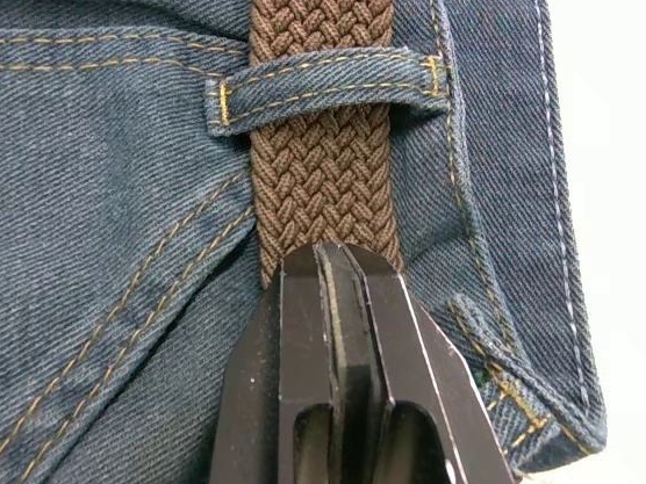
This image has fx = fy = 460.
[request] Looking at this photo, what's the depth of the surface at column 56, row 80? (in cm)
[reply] 8.7 centimetres
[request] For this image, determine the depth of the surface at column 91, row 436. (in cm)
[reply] 7.4 centimetres
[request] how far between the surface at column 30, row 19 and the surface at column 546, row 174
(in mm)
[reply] 109 millimetres
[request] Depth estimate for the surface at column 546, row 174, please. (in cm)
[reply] 9.8 centimetres
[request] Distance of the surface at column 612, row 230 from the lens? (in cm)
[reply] 11.9 centimetres
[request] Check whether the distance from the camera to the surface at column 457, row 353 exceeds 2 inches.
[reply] yep
